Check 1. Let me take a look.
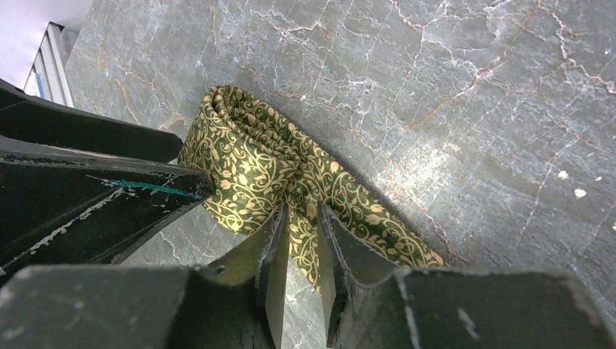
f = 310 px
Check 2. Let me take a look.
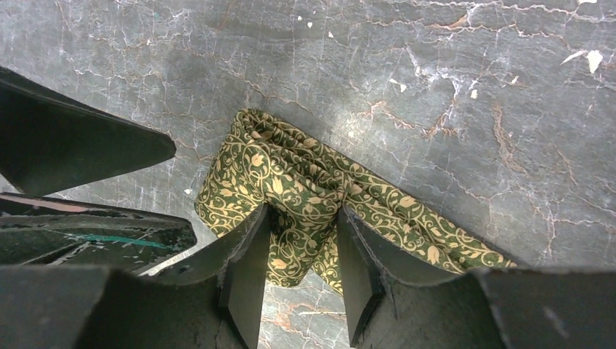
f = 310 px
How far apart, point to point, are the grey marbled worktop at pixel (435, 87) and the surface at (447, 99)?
0.8cm.

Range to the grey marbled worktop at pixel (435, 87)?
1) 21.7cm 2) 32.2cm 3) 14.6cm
3) 14.6cm

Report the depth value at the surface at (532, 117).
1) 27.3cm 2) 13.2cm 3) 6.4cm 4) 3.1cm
2) 13.2cm

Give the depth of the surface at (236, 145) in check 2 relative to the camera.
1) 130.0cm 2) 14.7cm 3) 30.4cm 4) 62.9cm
2) 14.7cm

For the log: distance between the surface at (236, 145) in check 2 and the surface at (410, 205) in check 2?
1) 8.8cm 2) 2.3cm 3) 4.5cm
1) 8.8cm

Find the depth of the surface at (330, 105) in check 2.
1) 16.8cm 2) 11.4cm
1) 16.8cm

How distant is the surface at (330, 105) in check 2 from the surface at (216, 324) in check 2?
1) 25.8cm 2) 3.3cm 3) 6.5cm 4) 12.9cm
4) 12.9cm

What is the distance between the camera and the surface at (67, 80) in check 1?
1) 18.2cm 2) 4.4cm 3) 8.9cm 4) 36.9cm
4) 36.9cm

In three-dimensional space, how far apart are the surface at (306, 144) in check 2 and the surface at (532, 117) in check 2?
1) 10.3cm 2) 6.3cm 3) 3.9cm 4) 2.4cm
1) 10.3cm

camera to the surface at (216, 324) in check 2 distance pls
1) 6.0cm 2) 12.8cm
1) 6.0cm

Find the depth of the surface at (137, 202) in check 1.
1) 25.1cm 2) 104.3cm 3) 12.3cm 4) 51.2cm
3) 12.3cm

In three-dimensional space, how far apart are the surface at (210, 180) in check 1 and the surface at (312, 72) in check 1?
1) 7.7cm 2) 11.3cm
1) 7.7cm

